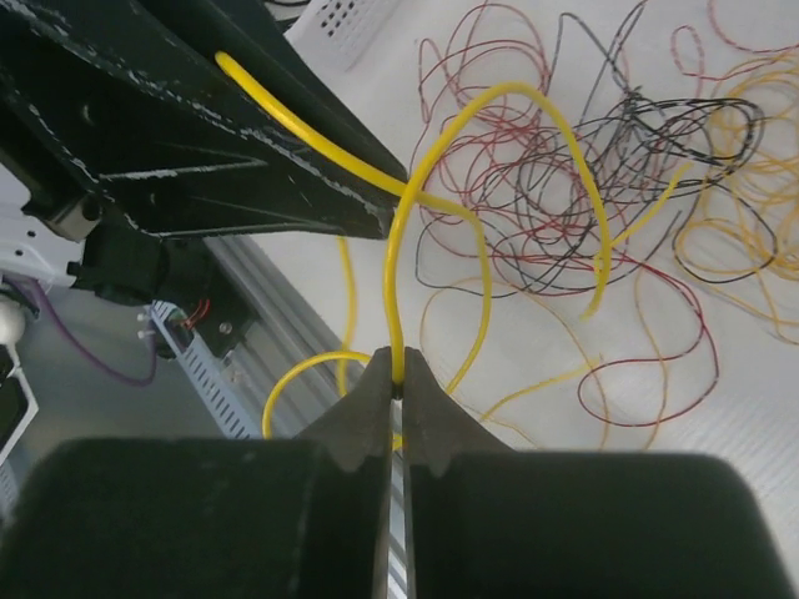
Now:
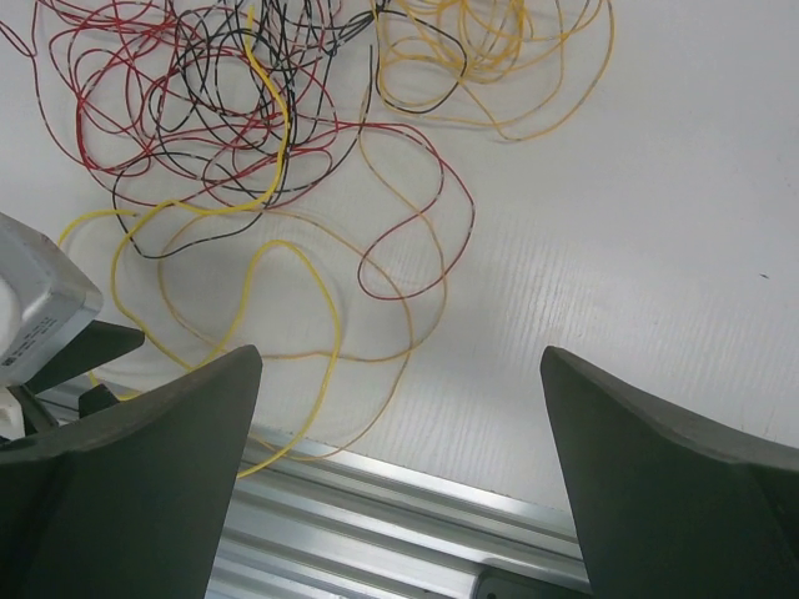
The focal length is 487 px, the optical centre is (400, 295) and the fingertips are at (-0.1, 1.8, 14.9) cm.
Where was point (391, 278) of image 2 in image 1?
[605, 399]
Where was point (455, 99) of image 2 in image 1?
[747, 281]
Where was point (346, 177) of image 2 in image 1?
[609, 299]
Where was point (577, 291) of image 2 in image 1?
[789, 511]
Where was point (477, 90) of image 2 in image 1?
[773, 284]
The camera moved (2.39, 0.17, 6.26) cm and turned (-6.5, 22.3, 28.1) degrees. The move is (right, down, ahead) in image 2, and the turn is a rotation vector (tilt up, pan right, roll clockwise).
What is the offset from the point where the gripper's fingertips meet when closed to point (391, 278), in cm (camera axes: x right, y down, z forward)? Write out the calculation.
In image 1: (605, 399)
Lens distortion: small, but the parallax is too slight for a reliable depth
Depth by eye ≈ 33.3 cm
Right of the camera = (x - centre x) * depth / focal length = (391 - 400) * 33.3 / 487 = -0.6 cm
Down from the camera = (y - centre y) * depth / focal length = (278 - 295) * 33.3 / 487 = -1.2 cm
From the fingertips = (right, down, depth) - fingertips = (-0.6, -1.2, 33.3) - (-0.1, 1.8, 14.9) = (-0.5, -3.0, 18.4) cm
Would closing now pinch that exact spot? no
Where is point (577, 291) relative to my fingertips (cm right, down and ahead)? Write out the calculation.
In image 1: (789, 511)
Lens distortion: small
Without the rotation = (789, 511) rotated by (6.5, -22.3, -28.1) degrees = (572, 292)
Disparity in x = 572 - 577 = -5 px, too small to triangulate
Depth by eye ≈ 31.7 cm
Right of the camera = (x - centre x) * depth / focal length = (577 - 400) * 31.7 / 487 = 11.5 cm
Down from the camera = (y - centre y) * depth / focal length = (291 - 295) * 31.7 / 487 = -0.3 cm
From the fingertips = (right, down, depth) - fingertips = (11.5, -0.3, 31.7) - (-0.1, 1.8, 14.9) = (11.6, -2.1, 16.8) cm
Would closing now pinch that exact spot? no
